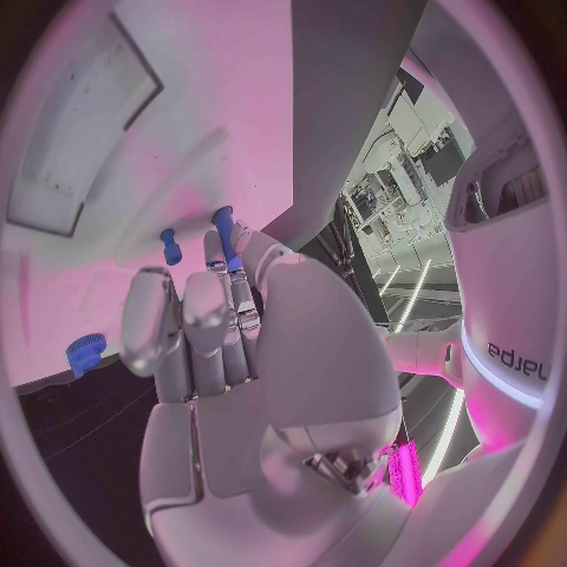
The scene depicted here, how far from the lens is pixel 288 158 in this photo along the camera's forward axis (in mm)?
136

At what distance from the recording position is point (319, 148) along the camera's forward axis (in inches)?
5.90

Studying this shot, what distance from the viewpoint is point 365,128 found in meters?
0.16

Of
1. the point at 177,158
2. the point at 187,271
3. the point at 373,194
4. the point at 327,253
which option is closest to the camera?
the point at 177,158

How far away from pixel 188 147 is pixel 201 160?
0.043ft

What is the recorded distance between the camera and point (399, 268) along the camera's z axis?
11.554 ft

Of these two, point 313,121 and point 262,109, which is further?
point 313,121

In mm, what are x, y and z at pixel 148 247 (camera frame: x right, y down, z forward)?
(-102, -22, 99)

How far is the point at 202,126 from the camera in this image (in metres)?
0.06

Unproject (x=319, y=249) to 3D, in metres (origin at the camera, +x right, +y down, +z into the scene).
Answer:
(0.179, -0.113, 0.665)

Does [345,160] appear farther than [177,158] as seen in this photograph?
Yes

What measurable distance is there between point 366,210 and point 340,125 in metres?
3.31

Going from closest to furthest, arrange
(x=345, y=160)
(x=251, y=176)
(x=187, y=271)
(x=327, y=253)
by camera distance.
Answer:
(x=251, y=176) → (x=187, y=271) → (x=345, y=160) → (x=327, y=253)

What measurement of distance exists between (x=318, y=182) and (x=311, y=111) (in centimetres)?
13.0

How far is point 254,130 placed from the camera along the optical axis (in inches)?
3.44

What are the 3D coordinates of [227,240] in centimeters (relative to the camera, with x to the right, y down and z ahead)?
(-4.1, -2.8, 12.4)

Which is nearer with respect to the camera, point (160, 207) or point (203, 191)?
point (160, 207)

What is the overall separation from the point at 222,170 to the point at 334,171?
202 millimetres

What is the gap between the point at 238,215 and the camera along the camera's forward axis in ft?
0.52

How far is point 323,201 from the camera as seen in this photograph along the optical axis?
319 millimetres

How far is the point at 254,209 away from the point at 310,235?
386 mm

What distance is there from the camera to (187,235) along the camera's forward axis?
0.409 feet

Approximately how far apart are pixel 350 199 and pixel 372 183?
623 millimetres
